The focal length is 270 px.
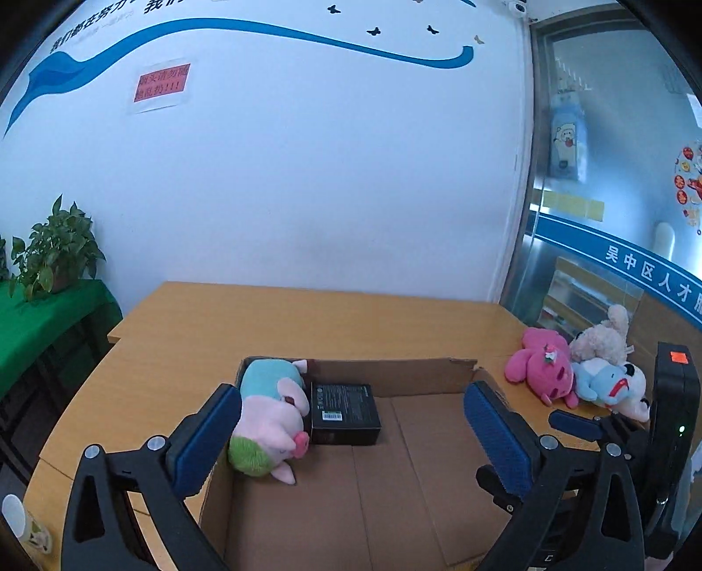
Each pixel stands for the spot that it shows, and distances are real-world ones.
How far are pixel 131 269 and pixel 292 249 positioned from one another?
663 millimetres

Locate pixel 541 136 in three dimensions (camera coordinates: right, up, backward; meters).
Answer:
(0.814, 0.664, -0.820)

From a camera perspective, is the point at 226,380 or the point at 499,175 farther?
the point at 499,175

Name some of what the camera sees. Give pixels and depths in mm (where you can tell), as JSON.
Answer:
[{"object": "pink plush toy", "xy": [542, 367], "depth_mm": 493}, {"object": "pale blue plush toy", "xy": [608, 382]}, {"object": "open-topped brown cardboard box", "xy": [394, 461], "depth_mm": 341}, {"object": "flat black rectangular carton", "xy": [345, 413], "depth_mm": 374}, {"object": "light wooden desk", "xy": [307, 317], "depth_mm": 757}, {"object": "cream plush toy", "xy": [602, 337]}]

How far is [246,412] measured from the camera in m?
0.298

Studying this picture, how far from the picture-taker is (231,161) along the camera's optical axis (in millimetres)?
755

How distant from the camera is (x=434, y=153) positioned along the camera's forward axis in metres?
0.846

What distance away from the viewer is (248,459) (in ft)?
0.836

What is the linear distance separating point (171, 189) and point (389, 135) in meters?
0.762

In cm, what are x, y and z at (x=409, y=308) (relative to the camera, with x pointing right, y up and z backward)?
(20.1, -7.9, -91.1)

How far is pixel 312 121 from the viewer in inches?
29.68

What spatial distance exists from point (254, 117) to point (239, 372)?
2.536 feet

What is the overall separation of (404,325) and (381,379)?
34.2cm

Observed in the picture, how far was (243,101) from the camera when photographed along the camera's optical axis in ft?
2.250

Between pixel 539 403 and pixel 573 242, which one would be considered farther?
pixel 573 242

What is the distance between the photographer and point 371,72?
71.2 centimetres

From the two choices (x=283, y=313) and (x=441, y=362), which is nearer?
(x=441, y=362)

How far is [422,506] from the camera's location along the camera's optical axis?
0.268 m
